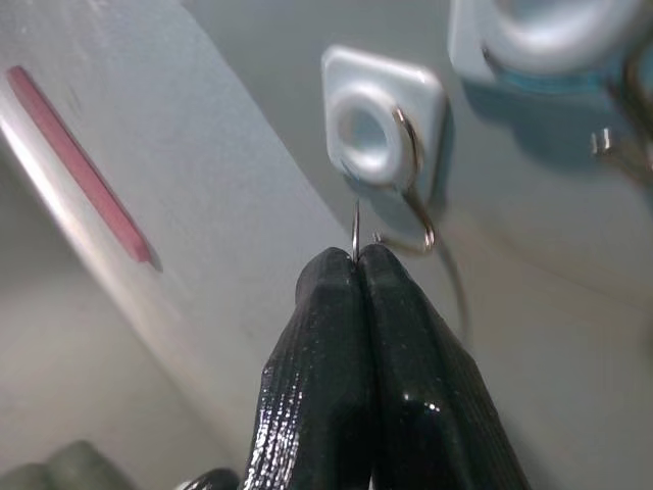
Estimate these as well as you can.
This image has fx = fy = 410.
dist point [161, 196] to point [460, 379], in centimeters? Number only.
Answer: 34.5
Which has the lower depth value, point [215, 289] or point [447, 127]?
Answer: point [447, 127]
how far away is point [101, 211] from the camera in this shot
Measure in centimeters. Number only.
Answer: 53.2
